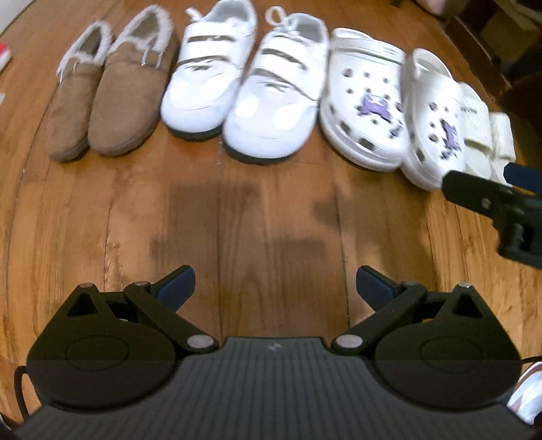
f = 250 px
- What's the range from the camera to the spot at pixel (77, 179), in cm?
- 24.0 cm.
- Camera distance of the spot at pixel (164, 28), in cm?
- 25.3 cm.
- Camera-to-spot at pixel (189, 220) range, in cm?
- 24.4 cm.
